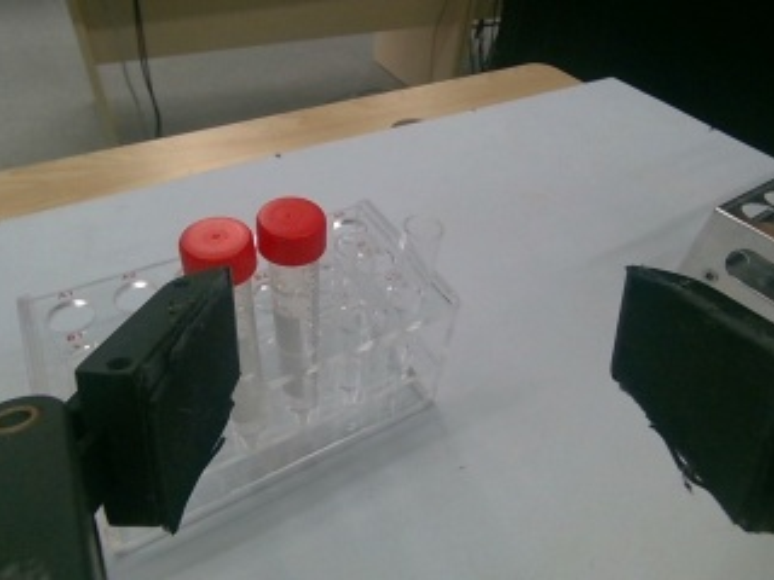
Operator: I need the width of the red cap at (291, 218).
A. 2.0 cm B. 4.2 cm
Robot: A.
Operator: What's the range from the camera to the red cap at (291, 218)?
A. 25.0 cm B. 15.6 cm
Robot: B.
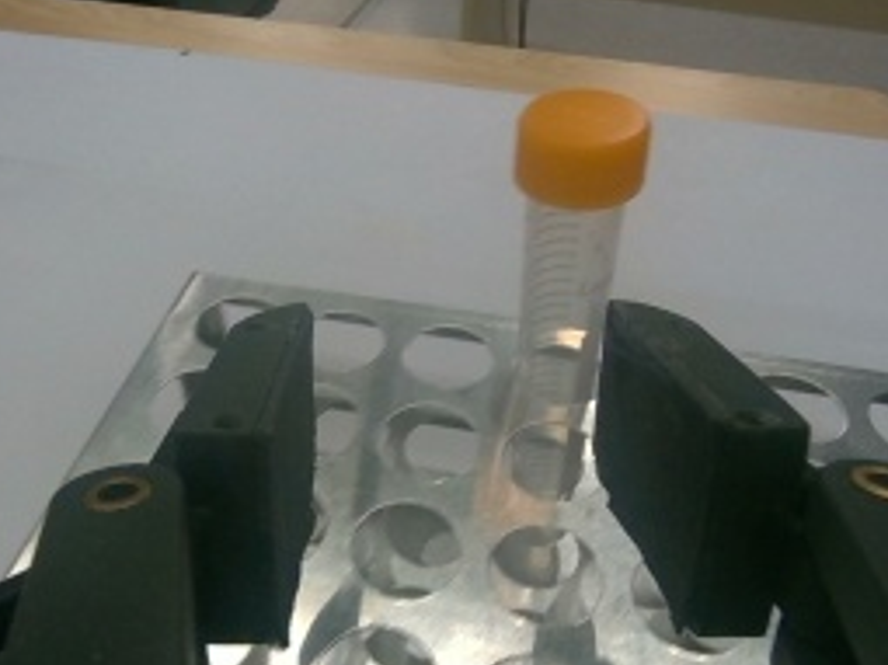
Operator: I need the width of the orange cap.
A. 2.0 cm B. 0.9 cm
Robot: A.
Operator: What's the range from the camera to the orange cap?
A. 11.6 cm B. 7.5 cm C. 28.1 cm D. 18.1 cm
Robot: A.
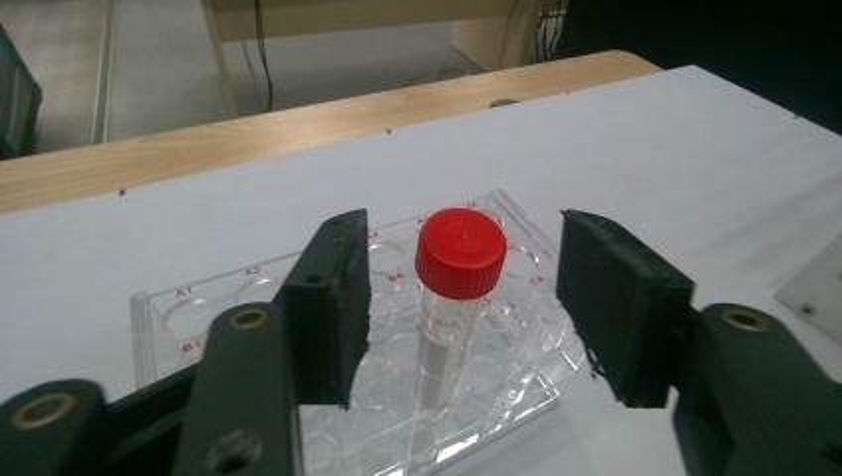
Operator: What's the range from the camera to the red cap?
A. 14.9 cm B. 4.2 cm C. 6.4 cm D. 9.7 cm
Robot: D.
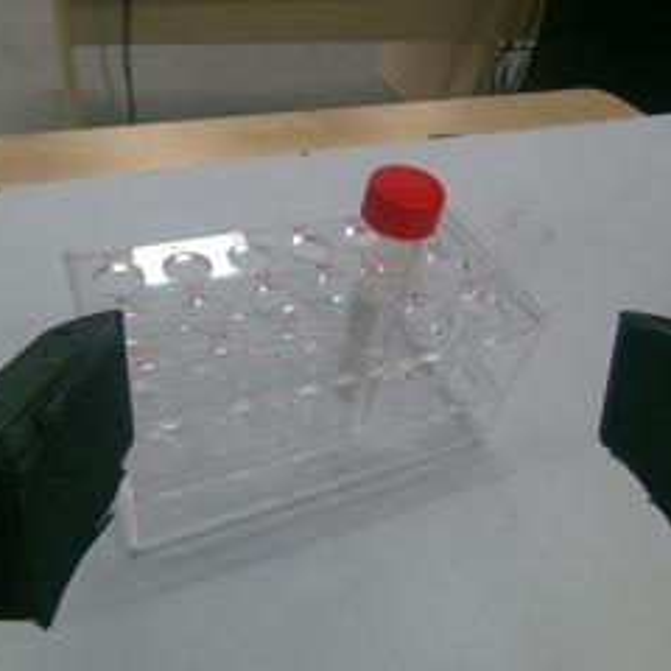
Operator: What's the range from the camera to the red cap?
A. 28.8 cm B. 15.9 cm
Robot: B.
